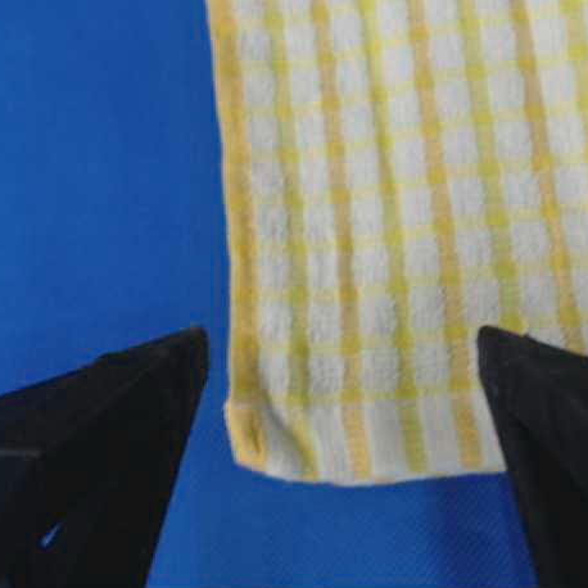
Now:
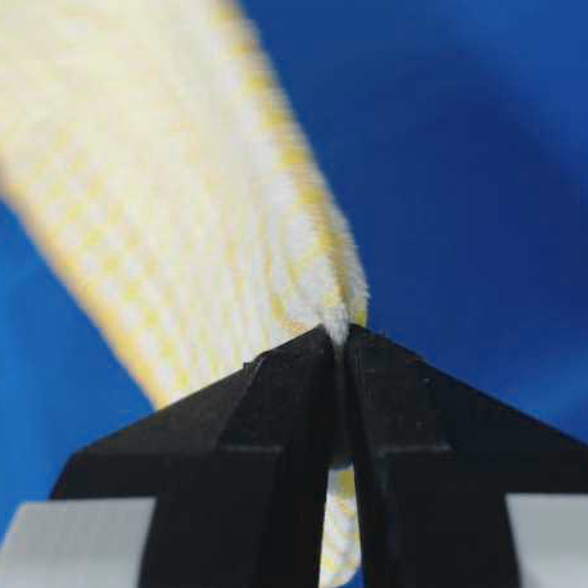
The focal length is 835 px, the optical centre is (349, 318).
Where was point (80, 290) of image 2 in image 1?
out of view
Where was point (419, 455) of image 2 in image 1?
on the gripper
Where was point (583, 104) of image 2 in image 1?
out of view
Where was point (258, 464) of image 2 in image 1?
on the gripper
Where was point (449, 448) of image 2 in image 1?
on the gripper
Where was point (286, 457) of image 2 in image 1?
on the gripper
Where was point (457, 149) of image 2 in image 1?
out of view
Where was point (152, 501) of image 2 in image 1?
on the gripper
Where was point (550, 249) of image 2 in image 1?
out of view
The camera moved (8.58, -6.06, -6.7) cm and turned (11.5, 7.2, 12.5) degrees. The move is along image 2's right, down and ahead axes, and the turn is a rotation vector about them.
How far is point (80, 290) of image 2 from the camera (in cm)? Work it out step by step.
Same point in image 1: out of view, so can't triangulate
Estimated depth: about 31.0 cm
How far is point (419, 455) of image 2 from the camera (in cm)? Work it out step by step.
Same point in image 1: it moves with the camera, so can't triangulate
Estimated depth: about 8.9 cm
